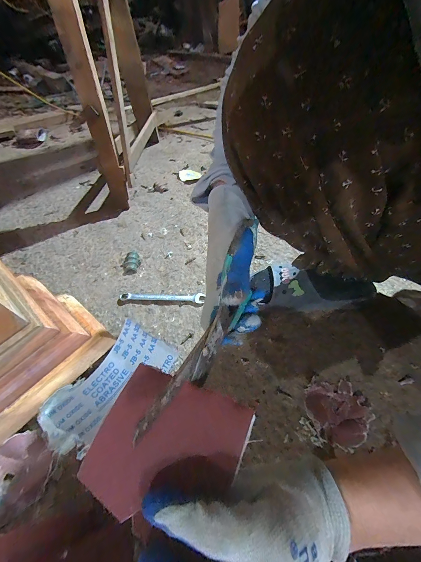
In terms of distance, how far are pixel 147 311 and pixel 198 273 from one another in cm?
14.5

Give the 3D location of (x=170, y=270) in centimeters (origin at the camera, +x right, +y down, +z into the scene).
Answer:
(-9.3, -2.5, 55.9)

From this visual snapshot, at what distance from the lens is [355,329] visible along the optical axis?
462 millimetres

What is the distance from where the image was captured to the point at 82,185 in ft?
2.67

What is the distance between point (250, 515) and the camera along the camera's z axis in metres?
0.14

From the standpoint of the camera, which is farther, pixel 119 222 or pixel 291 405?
pixel 119 222

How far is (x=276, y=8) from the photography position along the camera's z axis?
14.5cm

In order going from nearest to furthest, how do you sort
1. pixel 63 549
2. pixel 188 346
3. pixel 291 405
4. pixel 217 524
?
pixel 217 524 → pixel 63 549 → pixel 291 405 → pixel 188 346

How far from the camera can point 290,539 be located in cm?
13.5

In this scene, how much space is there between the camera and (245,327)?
11.18 inches

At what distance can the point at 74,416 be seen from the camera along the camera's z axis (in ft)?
1.09

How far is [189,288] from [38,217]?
52.0cm

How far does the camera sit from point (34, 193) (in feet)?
2.56

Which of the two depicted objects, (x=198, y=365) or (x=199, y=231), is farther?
(x=199, y=231)

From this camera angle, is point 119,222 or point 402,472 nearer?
point 402,472

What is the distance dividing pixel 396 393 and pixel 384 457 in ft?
0.82

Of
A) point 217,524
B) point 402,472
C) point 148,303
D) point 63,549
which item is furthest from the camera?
point 148,303

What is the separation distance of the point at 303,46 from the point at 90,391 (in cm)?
45.2

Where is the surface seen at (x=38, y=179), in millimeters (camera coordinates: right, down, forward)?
(-610, -359, 839)

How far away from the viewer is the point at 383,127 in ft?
0.52

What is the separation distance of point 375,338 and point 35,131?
1529 mm

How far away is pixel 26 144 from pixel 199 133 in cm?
77.7

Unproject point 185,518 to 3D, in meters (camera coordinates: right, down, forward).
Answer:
(-0.014, 0.138, 0.138)
